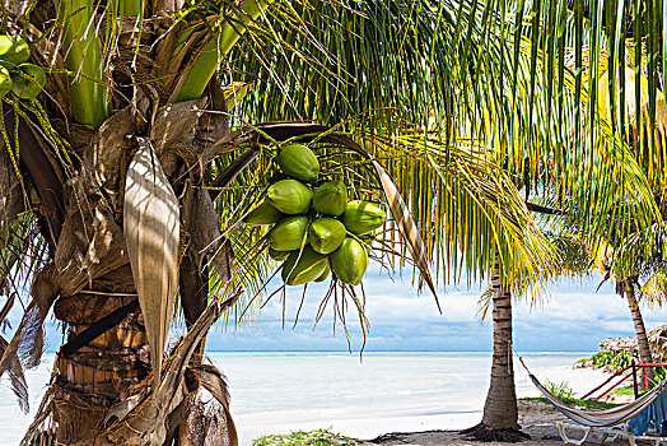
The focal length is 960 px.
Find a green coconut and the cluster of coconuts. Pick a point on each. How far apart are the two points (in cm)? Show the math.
Green coconut: pixel (349, 261), depth ≈ 417.2 cm
Cluster of coconuts: pixel (315, 222), depth ≈ 415.5 cm
Difference across the image ≈ 22.8 cm
Depth difference = 417.2 − 415.5 = 1.7 cm
Straight-line distance = √(difference across the image² + depth difference²) = √(22.8² + 1.7²) = 22.9 cm
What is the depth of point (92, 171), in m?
4.131
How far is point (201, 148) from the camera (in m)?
4.484
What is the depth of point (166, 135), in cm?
428.6
